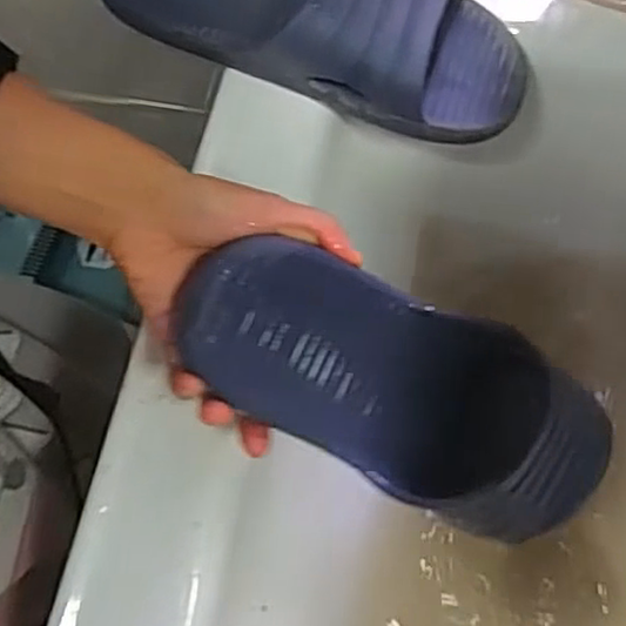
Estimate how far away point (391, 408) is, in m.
0.363
